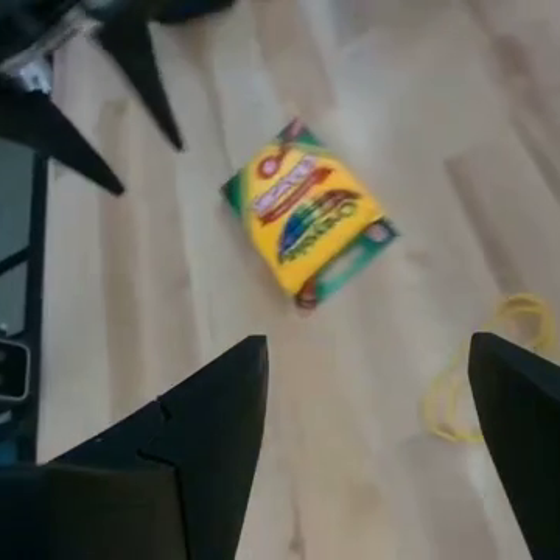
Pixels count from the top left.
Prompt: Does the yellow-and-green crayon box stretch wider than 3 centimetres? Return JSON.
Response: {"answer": true}

